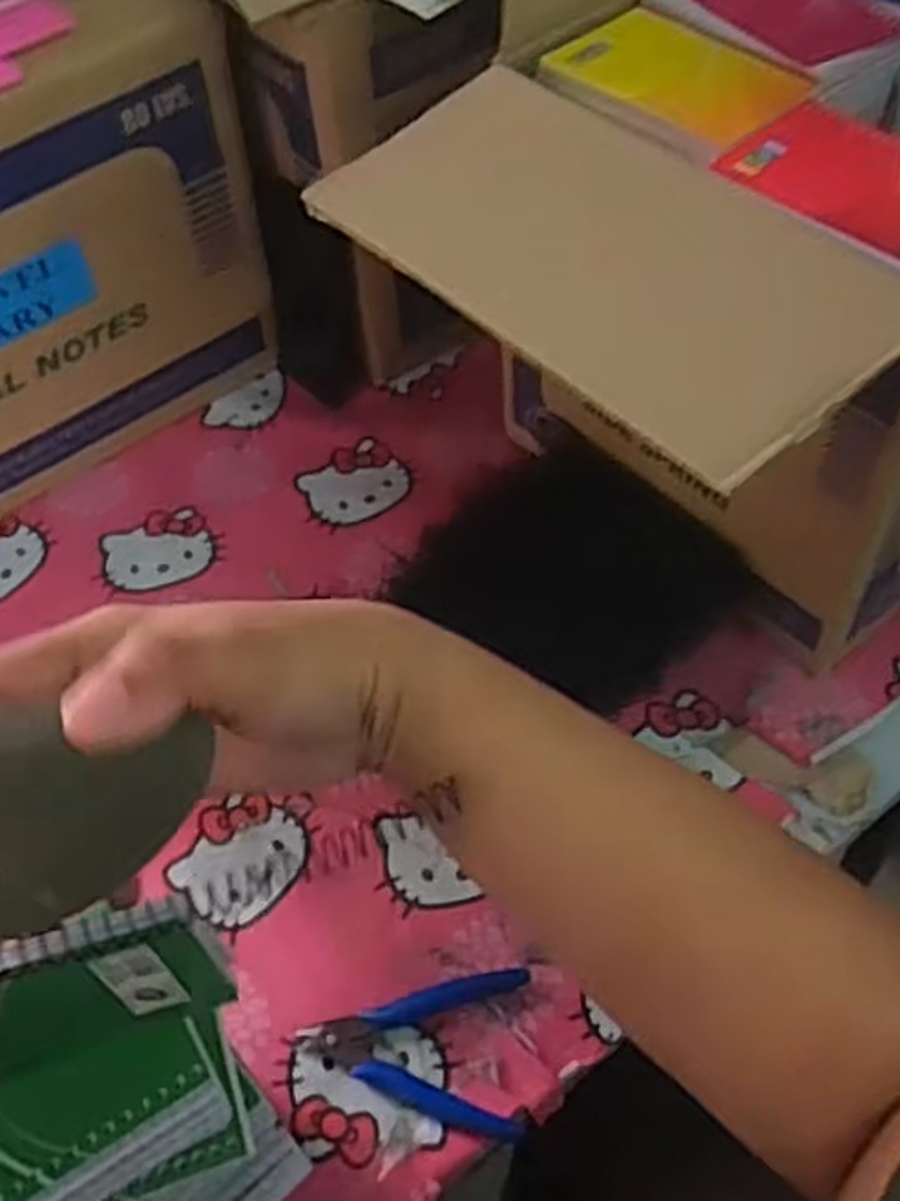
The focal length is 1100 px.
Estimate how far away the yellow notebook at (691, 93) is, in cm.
59.5
